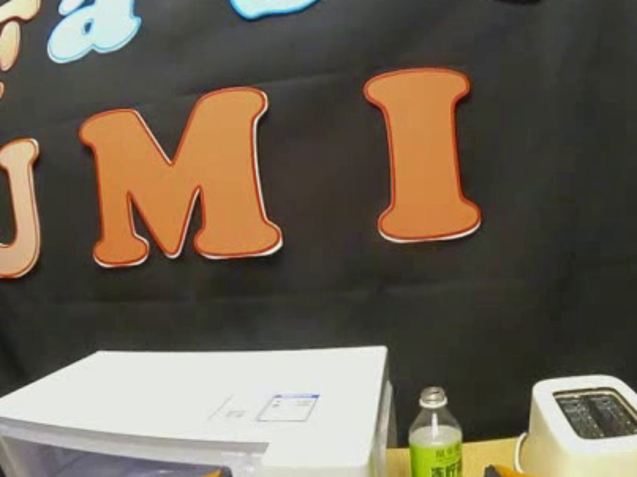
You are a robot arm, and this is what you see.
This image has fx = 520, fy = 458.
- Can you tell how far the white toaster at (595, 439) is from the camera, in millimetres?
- 393 millimetres
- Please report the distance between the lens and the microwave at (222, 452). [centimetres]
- 36.6 centimetres
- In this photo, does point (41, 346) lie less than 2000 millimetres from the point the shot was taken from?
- yes
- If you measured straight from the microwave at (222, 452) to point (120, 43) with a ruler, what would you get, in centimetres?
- 83.8 centimetres
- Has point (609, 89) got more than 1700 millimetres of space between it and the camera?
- no
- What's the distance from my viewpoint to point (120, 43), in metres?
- 0.849 metres
